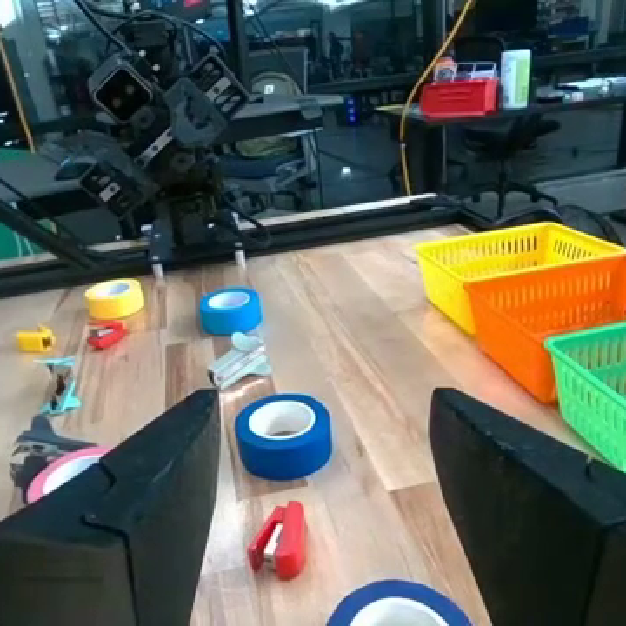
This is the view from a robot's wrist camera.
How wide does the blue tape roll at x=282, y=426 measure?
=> approximately 5.9 cm
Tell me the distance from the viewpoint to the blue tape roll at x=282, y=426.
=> approximately 37.1 cm
